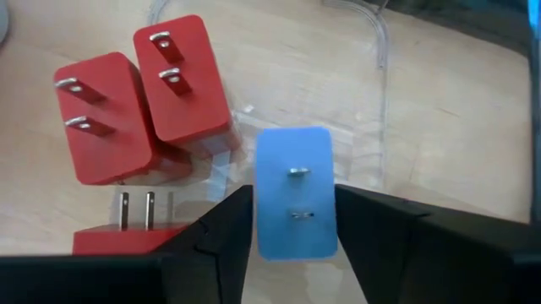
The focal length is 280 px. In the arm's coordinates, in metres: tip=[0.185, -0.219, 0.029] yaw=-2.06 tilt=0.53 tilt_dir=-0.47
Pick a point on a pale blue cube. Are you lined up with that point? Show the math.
Pale blue cube: pixel (293, 193)
Going straight down, the gripper lands at: (297, 198)
Offset right in the picture ≈ -0.003 m
Offset up in the picture ≈ 0.001 m
Picture right, in the arm's axes = (cos(yaw), sin(yaw)) = (cos(-2.06), sin(-2.06)) = (-0.470, -0.883)
Picture up, in the arm's axes = (-sin(yaw), cos(yaw)) = (0.883, -0.470)
Move = offset right × picture right + offset up × picture up = -0.003 × (-0.470, -0.883) + 0.001 × (0.883, -0.470) = (0.002, 0.002) m
Goal = tip + move = (0.185, -0.219) + (0.002, 0.002) = (0.187, -0.217) m
Distance to move = √(0.002² + 0.002²) = 0.003 m
Lined up (within 0.02 m)? 0.003 < 0.02, so yes
